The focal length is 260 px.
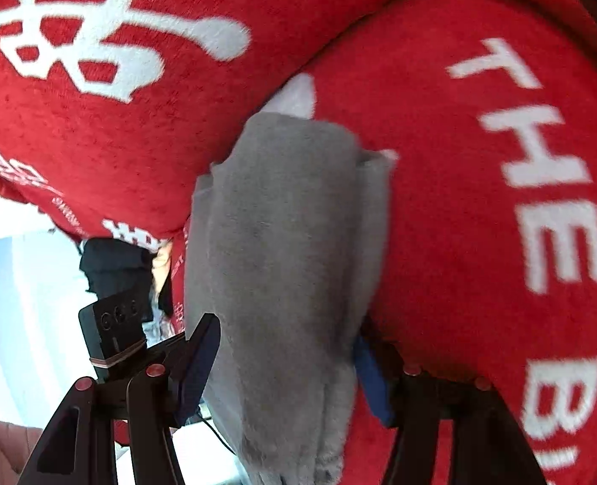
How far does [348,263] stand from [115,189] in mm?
339

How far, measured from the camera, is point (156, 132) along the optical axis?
17.5cm

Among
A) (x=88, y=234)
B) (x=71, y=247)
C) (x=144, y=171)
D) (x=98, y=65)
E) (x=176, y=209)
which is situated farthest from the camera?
(x=71, y=247)

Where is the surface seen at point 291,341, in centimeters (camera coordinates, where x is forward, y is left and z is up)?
(10.8, 0.3, -4.3)

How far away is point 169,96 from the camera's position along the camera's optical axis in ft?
0.444

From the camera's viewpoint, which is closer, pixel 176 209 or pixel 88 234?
pixel 176 209

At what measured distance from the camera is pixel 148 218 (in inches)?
17.59

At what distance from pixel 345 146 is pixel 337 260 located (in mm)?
49

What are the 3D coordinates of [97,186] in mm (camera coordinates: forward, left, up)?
(287, 286, 84)

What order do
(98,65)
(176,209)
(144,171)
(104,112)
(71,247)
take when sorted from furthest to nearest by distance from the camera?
(71,247)
(176,209)
(144,171)
(104,112)
(98,65)

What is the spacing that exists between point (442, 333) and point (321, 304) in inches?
2.01

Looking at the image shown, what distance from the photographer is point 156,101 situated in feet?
0.445

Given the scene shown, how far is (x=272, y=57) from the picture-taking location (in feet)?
0.408

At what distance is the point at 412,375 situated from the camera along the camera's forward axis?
0.233 ft

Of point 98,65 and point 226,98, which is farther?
point 226,98

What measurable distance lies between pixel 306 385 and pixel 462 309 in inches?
2.96

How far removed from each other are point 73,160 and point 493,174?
0.358 m

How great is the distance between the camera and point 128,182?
0.269m

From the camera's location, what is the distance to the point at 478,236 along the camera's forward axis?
76mm

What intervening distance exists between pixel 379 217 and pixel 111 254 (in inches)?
44.01

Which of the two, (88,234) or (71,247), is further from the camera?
(71,247)

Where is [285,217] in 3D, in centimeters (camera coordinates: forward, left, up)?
(11.0, 0.6, 1.1)

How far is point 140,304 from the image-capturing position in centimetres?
92.9
